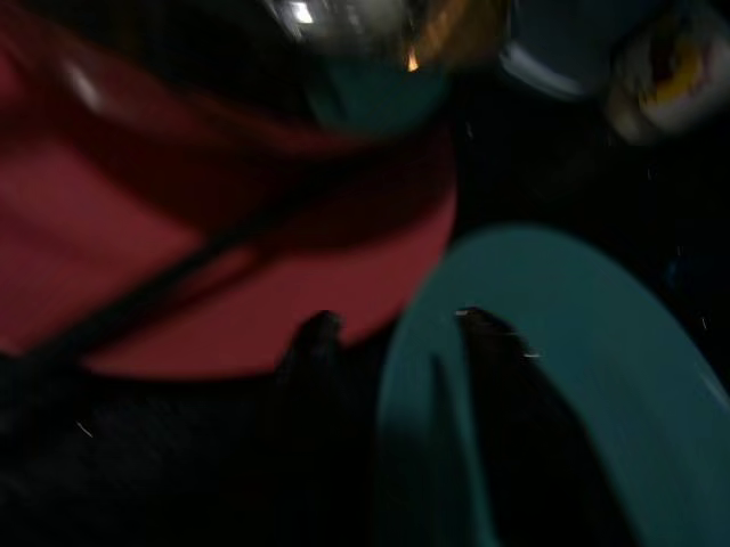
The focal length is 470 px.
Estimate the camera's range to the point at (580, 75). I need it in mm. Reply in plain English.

From the viewpoint of this photo, the point at (580, 75) is 305 mm away.

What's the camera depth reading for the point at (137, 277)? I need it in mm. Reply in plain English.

The point at (137, 277) lies at roughly 119 mm from the camera.

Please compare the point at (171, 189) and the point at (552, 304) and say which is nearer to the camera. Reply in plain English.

Of the point at (171, 189) and the point at (552, 304), the camera is closer to the point at (171, 189).

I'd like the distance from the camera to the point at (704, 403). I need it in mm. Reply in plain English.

Looking through the camera, the point at (704, 403) is about 222 mm away.

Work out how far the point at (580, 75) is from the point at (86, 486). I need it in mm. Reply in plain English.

The distance from the point at (580, 75) to the point at (86, 486) is 334 mm.

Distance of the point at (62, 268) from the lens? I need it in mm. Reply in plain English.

The point at (62, 268) lies at roughly 110 mm from the camera.

